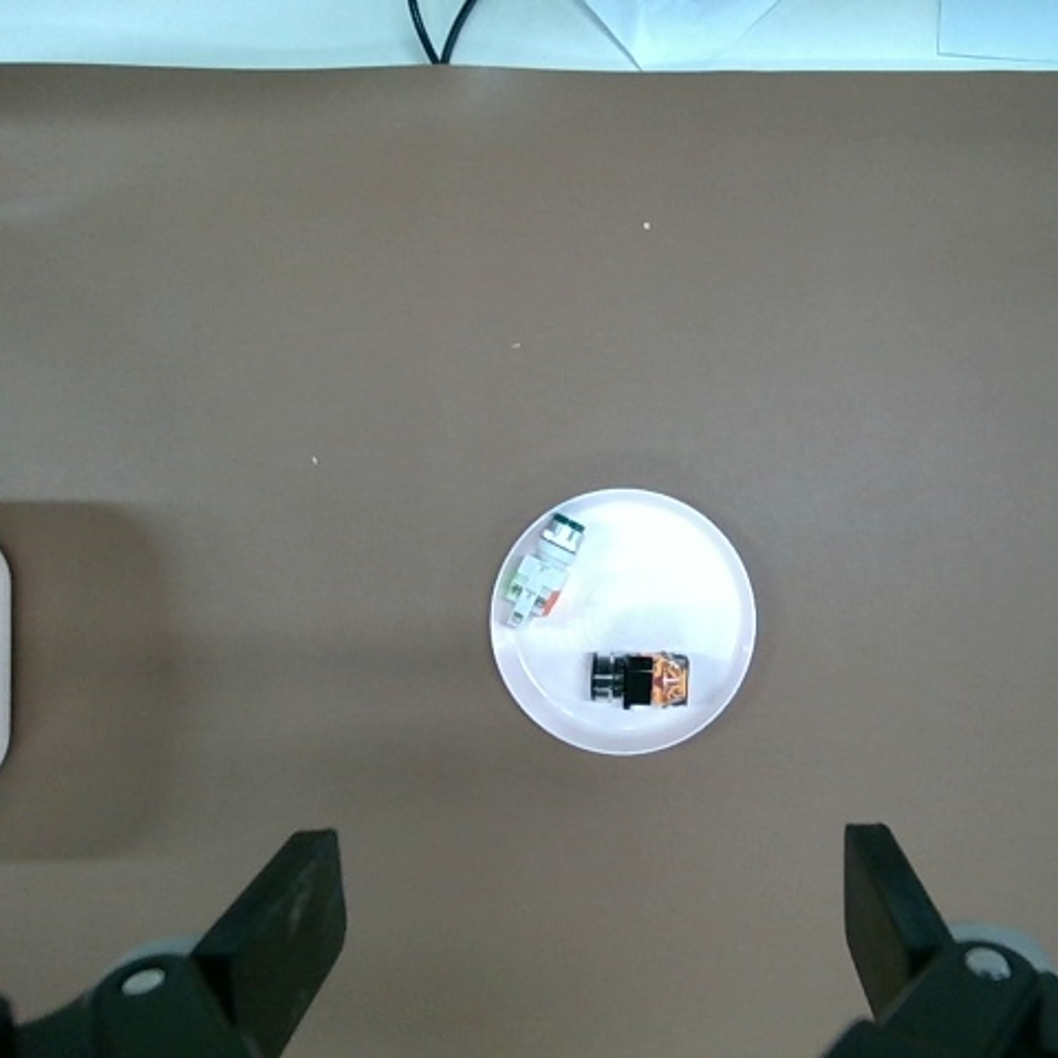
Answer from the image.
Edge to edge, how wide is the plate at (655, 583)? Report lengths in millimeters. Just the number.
185
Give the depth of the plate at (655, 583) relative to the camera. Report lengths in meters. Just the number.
0.610
